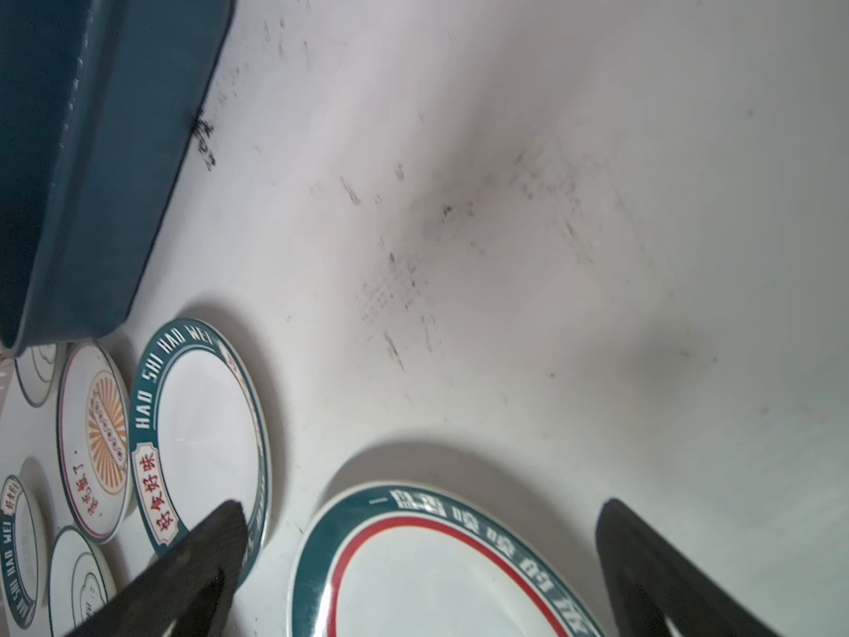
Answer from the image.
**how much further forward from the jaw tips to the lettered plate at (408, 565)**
approx. 4.6 cm

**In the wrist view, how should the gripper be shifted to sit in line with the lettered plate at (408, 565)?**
left 0.5 cm, down 9.9 cm

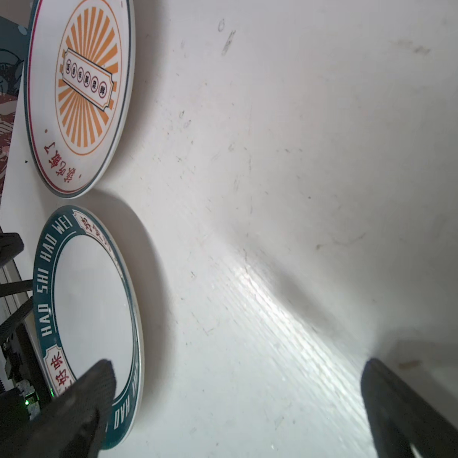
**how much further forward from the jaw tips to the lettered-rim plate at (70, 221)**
approx. 13.3 cm

